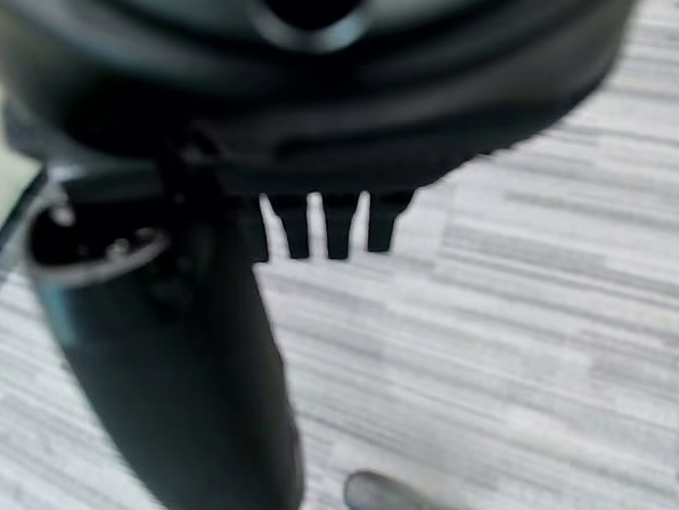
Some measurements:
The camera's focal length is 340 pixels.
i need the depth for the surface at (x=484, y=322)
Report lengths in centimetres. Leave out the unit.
59.3
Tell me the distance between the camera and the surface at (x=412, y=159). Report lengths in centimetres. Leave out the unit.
6.7
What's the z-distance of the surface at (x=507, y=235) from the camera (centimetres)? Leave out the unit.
64.5
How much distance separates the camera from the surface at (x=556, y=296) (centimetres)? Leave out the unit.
59.0
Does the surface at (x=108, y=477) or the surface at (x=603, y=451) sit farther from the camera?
surface at (x=108, y=477)
